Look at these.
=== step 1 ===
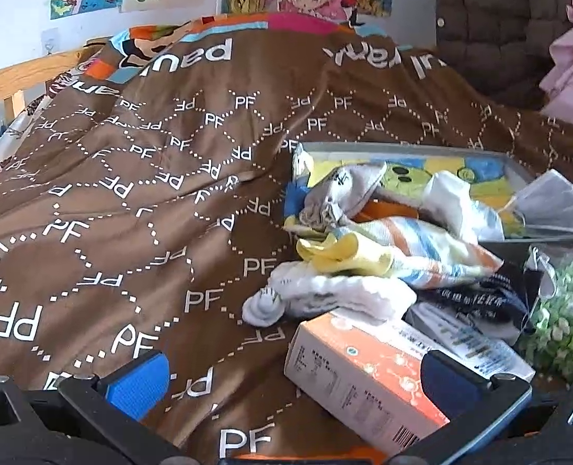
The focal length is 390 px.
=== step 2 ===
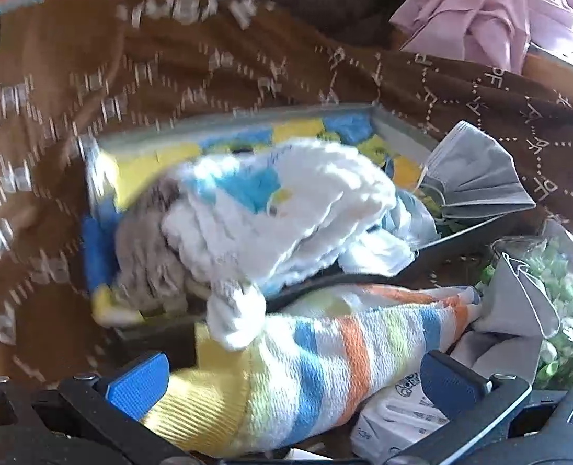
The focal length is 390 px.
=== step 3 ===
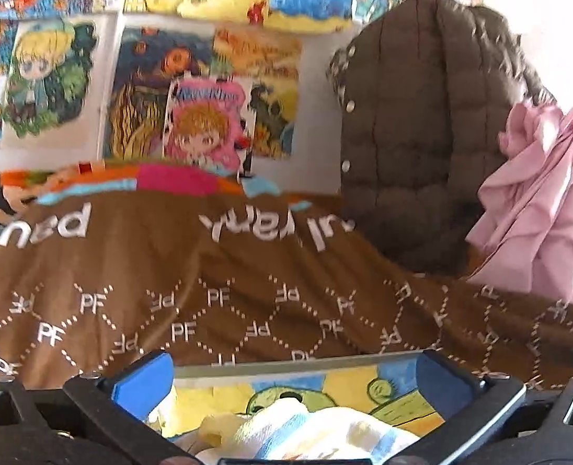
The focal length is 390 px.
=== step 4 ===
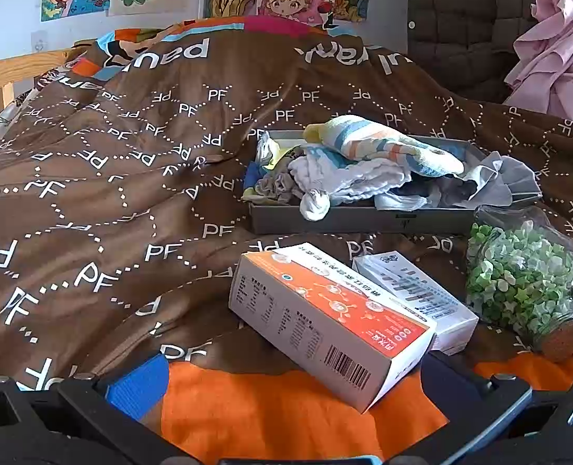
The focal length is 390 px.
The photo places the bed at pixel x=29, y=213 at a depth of 28 centimeters.
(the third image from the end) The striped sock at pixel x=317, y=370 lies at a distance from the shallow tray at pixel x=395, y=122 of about 38 centimeters.
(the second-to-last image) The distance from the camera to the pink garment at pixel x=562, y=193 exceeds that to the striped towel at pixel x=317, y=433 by 23 centimeters.
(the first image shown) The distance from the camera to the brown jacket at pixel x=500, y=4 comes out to 72 centimeters.
